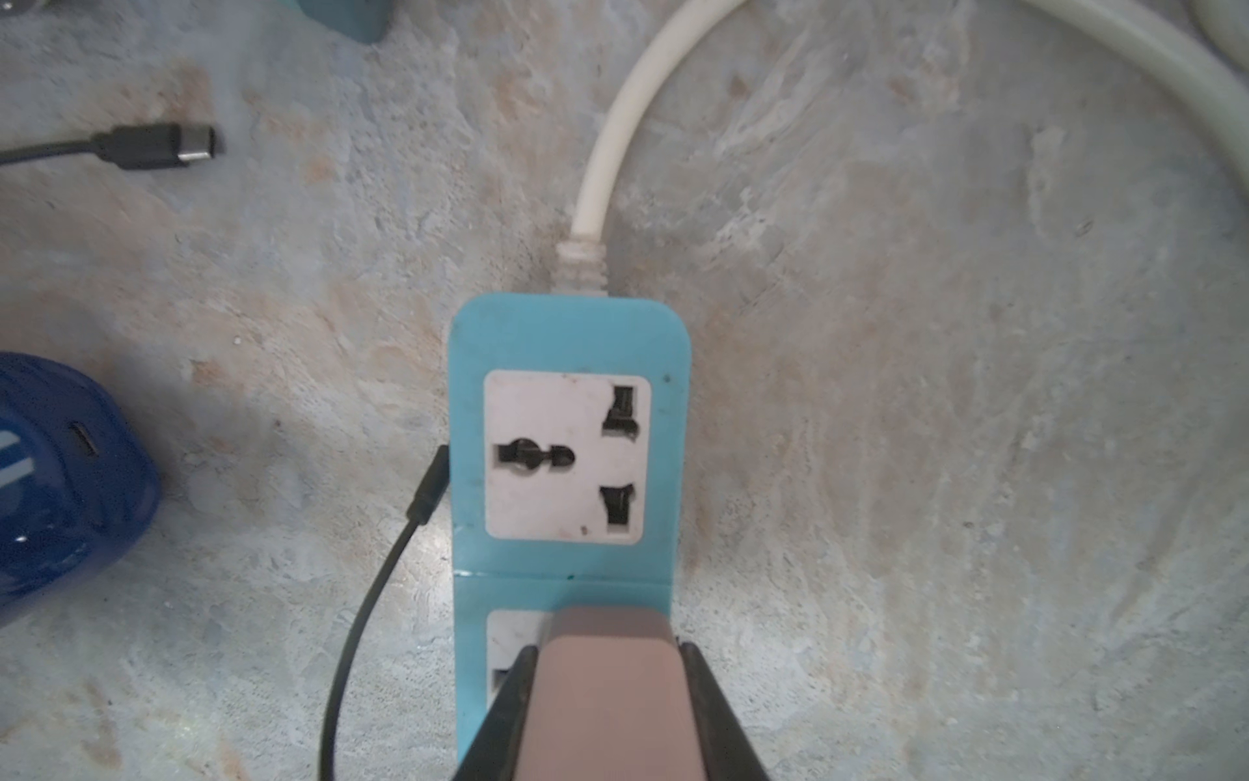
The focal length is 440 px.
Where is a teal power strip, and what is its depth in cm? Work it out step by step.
Position in the image: (574, 337)
Edges: (453, 526), (678, 521)
Span in the image = √((678 − 453)² + (526 − 521)²) = 225 px
Real span ≈ 4.5 cm
Depth = focal length × real span ÷ span in the image = 440 × 4.5 ÷ 225 = 8.8 cm
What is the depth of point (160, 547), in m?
0.127
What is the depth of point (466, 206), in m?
0.112
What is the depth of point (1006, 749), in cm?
14.2
